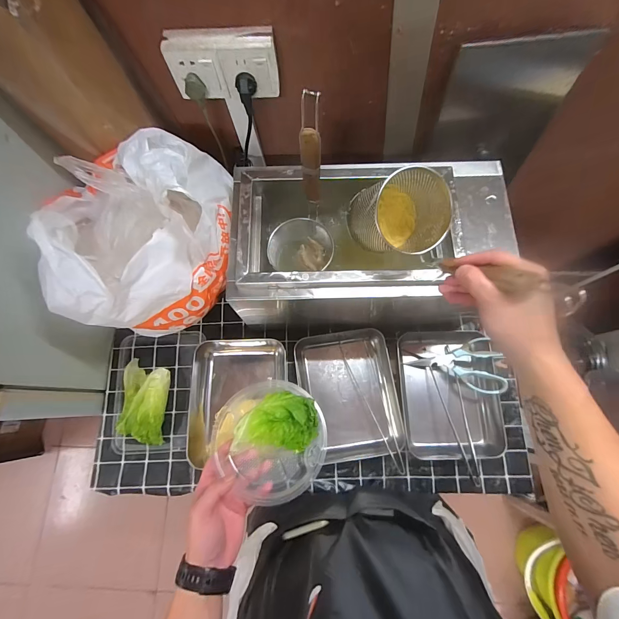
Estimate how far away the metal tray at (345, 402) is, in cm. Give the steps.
Edges: (335, 333), (362, 459)
Physical size ≈ 27.4 cm
Size in pixels = sqrt((362 - 335)^2 + (459 - 333)^2) = 129 px
Focal length ≈ 320 px
Distance = focal length * physical size / size in pixels = 320 * 27.4 / 129 = 68.0 cm
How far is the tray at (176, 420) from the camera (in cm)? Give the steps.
Edges: (161, 337), (149, 453)
Physical size ≈ 25.1 cm
Size in pixels = sqrt((161 - 149)^2 + (453 - 337)^2) = 117 px
Distance = focal length * physical size / size in pixels = 320 * 25.1 / 117 = 68.6 cm
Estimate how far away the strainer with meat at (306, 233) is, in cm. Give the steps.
Edges: (303, 89), (302, 271)
Physical size ≈ 29.0 cm
Size in pixels = sqrt((303 - 302)^2 + (271 - 89)^2) = 182 px
Distance = focal length * physical size / size in pixels = 320 * 29.0 / 182 = 51.0 cm
